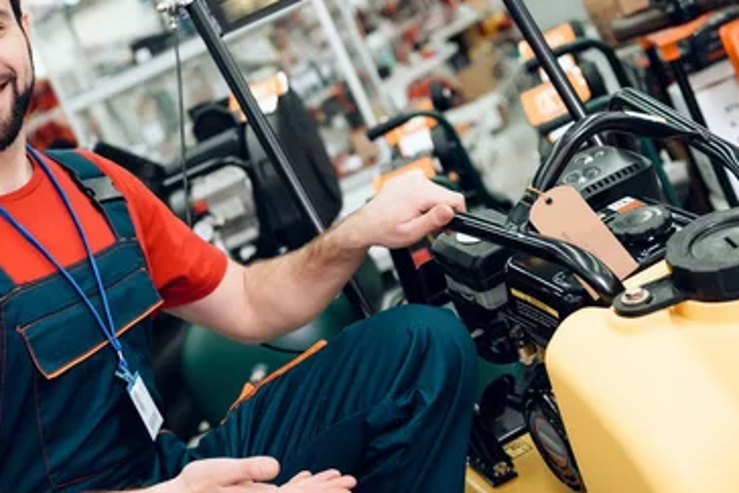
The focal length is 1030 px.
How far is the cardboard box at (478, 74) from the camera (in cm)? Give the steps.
Endpoints: (495, 48), (463, 99)
Real size ≈ 37.3 cm
Size in the image = √((495 - 463)² + (99 - 48)²) = 60 px
Depth = focal length · real size / size in the image = 1030 · 37.3 / 60 = 640.3 cm
